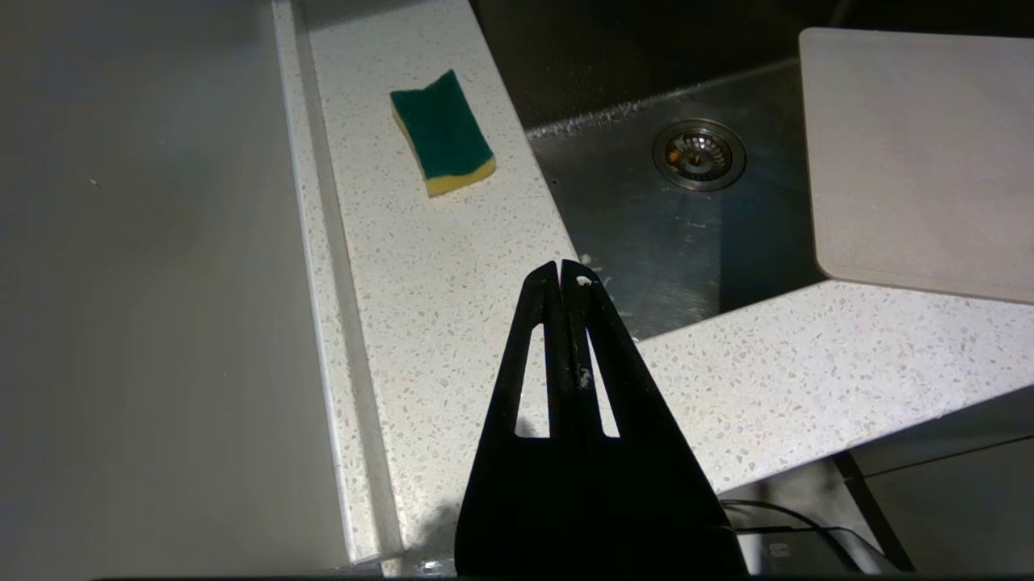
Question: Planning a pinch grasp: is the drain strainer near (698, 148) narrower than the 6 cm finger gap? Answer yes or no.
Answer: No.

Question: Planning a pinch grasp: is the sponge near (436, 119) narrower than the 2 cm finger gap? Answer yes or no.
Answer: No.

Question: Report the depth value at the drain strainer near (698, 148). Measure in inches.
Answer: 26.5 in from the camera.

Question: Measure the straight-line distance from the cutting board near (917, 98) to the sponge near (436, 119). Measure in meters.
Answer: The distance is about 0.380 m.

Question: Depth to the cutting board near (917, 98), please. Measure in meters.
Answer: Roughly 0.412 m from the viewpoint.

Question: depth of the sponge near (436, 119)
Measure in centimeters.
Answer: 39.6 cm, roughly.

